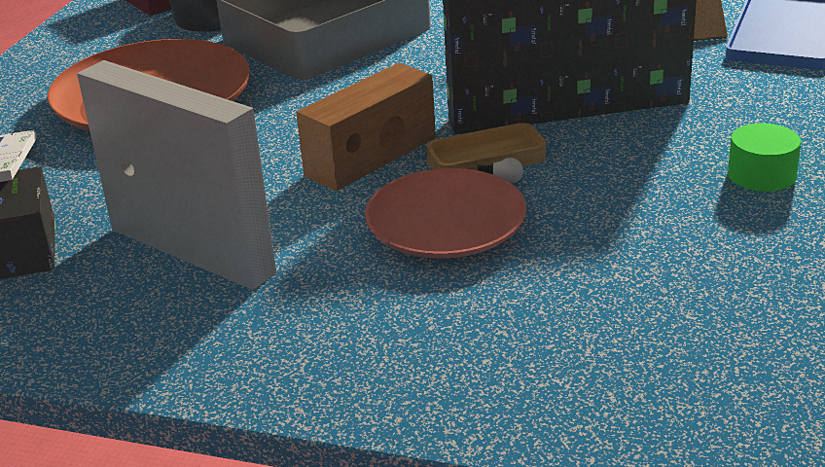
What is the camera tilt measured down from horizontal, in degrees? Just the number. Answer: 33
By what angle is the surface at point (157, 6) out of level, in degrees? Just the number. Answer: 90
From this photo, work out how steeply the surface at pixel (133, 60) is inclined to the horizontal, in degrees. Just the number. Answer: 31
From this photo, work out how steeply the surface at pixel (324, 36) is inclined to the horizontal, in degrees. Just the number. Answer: 90
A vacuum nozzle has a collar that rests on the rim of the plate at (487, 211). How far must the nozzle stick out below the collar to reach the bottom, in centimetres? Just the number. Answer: 1.3
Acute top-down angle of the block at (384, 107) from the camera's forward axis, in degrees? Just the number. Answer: 47
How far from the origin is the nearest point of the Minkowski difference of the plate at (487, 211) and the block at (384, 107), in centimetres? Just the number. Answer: 4.6
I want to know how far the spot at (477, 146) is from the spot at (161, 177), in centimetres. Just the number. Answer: 30.6
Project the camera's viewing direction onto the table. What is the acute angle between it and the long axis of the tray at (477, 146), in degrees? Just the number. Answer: 75
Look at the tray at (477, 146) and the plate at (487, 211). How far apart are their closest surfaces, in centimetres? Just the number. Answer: 0.6
